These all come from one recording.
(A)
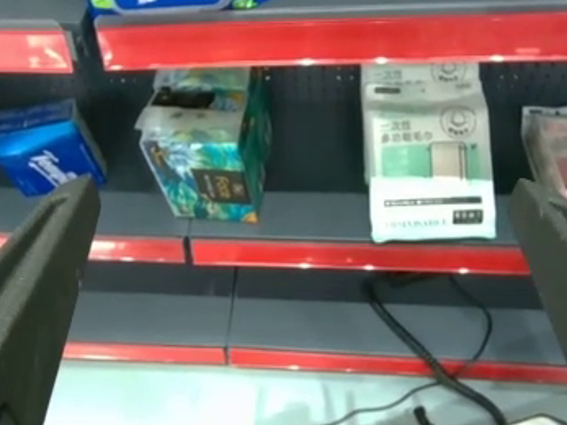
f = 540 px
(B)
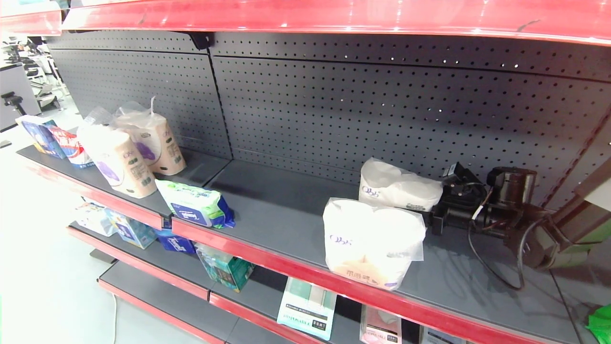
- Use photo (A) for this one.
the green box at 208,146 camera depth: 661 millimetres
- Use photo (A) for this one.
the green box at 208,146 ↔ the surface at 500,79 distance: 525 millimetres
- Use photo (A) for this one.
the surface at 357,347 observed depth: 1060 millimetres
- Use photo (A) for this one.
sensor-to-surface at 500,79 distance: 893 millimetres
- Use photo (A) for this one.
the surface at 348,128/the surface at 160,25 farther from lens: the surface at 348,128
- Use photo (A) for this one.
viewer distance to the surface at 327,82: 923 millimetres
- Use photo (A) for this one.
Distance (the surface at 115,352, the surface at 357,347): 481 millimetres
